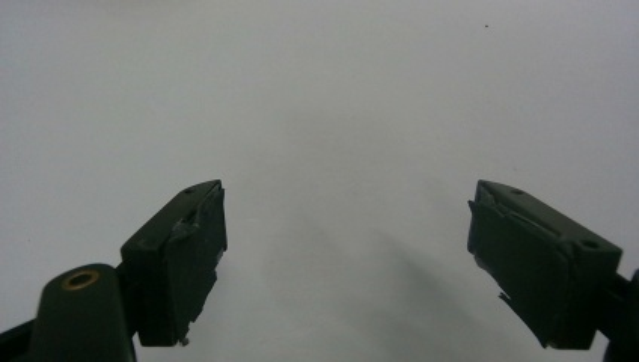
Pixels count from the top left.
The depth at point (597, 160) is 6.3 inches.
By my estimate, point (208, 192) is 3.4 inches from the camera.
Measured in 3D, the distance from point (186, 227) to point (238, 15) is 7.0 inches.
Relative to the camera, point (559, 228) sits at a depth of 2.6 inches.
The z-distance from the camera to point (186, 227) is 2.8 inches.
Point (238, 15) sits 8.2 inches from the camera.
Between point (219, 220) and point (428, 246), the nearer to the camera turns out to be point (219, 220).
